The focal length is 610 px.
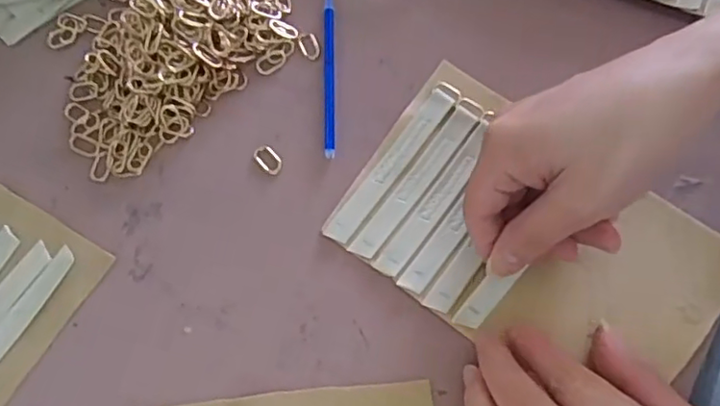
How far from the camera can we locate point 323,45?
34.6 cm

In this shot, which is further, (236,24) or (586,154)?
(236,24)

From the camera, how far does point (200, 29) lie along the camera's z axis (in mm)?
329

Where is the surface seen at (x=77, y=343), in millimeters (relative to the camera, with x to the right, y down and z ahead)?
(-140, 70, 305)

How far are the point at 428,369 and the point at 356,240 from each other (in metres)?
0.07

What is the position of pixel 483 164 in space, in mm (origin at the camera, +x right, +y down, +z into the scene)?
(54, -17, 264)

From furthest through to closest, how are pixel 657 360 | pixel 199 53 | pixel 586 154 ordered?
pixel 199 53 → pixel 657 360 → pixel 586 154

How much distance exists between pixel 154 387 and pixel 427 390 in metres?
0.13

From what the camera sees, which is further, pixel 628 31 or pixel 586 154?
pixel 628 31

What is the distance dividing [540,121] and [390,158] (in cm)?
9.5

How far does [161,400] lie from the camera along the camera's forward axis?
29.5 centimetres

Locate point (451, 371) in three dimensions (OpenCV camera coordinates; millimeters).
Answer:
(44, 82, 294)

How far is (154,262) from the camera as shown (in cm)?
31.5

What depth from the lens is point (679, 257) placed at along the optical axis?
0.31 meters

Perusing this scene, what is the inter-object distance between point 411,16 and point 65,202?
0.22m

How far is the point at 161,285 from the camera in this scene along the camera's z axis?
12.25 inches

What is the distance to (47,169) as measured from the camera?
1.079ft

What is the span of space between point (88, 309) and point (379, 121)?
7.05 inches

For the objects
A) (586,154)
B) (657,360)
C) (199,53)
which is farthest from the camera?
(199,53)

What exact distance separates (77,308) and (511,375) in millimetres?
214

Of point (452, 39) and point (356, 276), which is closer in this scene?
point (356, 276)

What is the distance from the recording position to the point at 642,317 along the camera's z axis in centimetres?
29.8

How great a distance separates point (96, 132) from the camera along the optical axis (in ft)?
1.09
